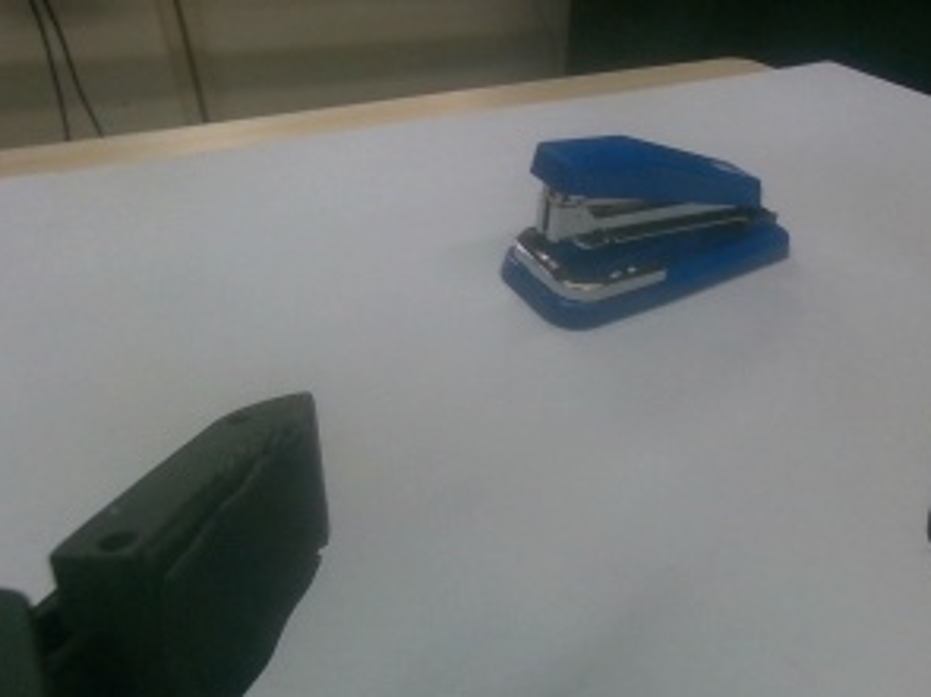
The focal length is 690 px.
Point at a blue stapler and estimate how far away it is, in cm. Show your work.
Pixel: (654, 228)
Opposite edges: (645, 143), (645, 307)
Span in the image = 307 - 143 = 164 px
Real span ≈ 6.4 cm
Depth = focal length × real span / span in the image = 690 × 6.4 / 164 = 26.9 cm
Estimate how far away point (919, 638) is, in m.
0.174
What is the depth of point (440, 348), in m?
0.249
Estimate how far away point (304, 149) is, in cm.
37.0
